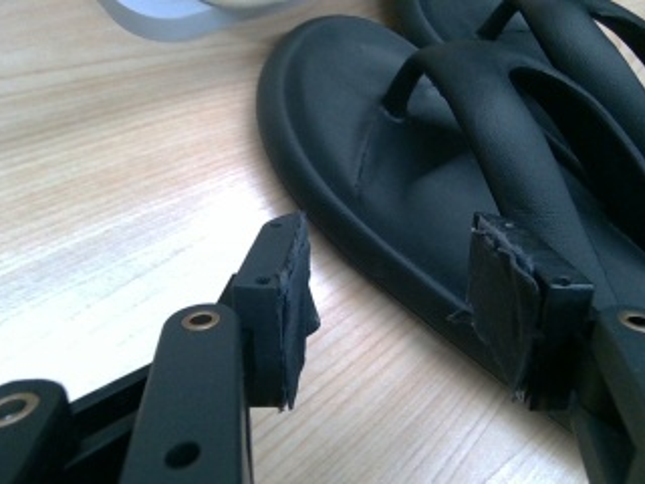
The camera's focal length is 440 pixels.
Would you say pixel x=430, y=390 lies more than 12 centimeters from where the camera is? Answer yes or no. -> Yes.
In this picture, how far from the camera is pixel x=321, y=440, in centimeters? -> 14.7 centimeters.
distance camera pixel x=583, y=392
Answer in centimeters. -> 7.2 centimeters.
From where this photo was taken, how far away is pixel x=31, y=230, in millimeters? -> 148 millimeters.
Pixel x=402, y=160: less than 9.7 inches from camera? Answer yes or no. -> Yes.
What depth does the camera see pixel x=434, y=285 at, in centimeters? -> 16.1 centimeters.
